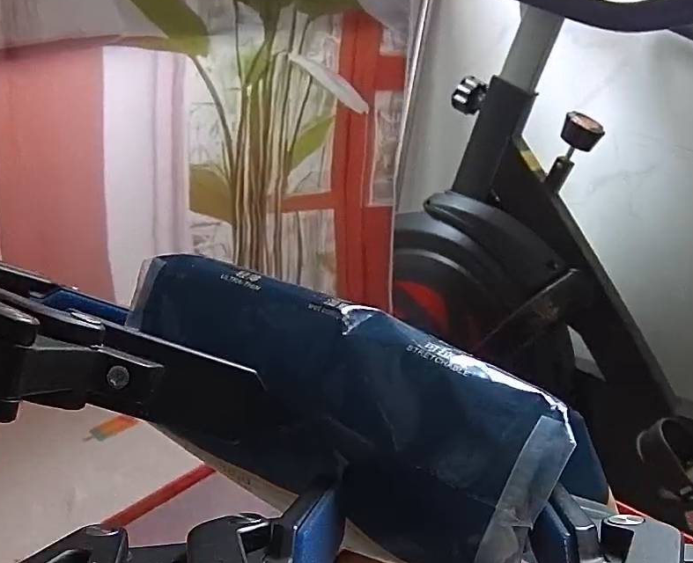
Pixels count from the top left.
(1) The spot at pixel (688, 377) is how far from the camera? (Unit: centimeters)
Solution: 100.8 centimeters.
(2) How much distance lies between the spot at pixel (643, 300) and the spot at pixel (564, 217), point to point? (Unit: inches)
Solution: 13.1 inches.
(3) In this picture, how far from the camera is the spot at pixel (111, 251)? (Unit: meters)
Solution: 0.598 meters.
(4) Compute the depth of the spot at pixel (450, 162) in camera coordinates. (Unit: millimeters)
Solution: 1208 millimeters.
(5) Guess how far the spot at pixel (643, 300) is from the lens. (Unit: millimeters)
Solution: 1045 millimeters.
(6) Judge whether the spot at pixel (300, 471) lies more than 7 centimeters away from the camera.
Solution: Yes.
